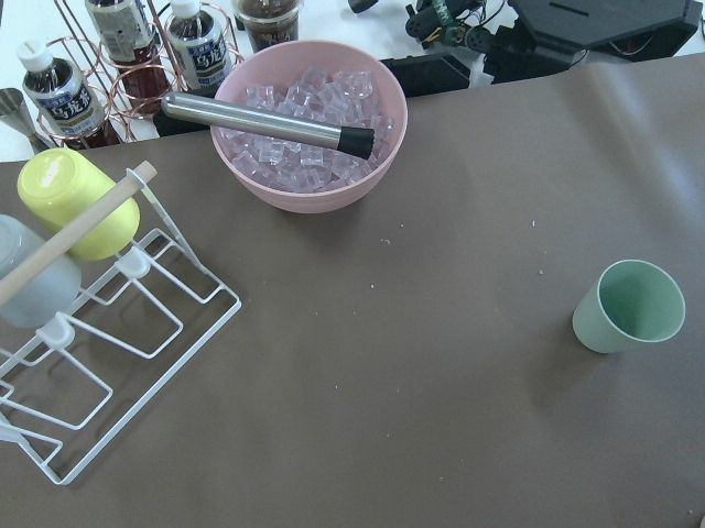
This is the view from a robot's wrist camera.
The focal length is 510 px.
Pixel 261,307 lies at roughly 53.0 cm from the camera.
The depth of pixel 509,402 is 49.2 cm.
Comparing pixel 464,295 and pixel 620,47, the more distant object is pixel 620,47.
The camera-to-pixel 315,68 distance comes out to 57.3 cm.
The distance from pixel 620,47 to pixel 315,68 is 49.9 cm.
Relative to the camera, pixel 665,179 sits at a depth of 59.8 cm.
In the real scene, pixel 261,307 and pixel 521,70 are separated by 49.0 cm, point to point.
